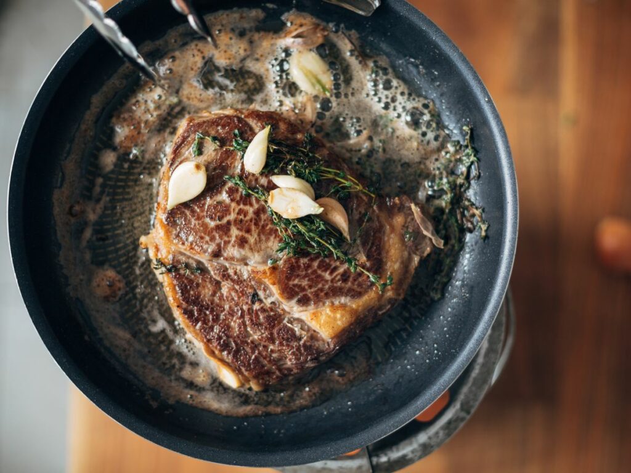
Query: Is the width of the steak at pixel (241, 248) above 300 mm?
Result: nope
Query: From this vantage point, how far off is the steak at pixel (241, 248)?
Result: ~18.3 in
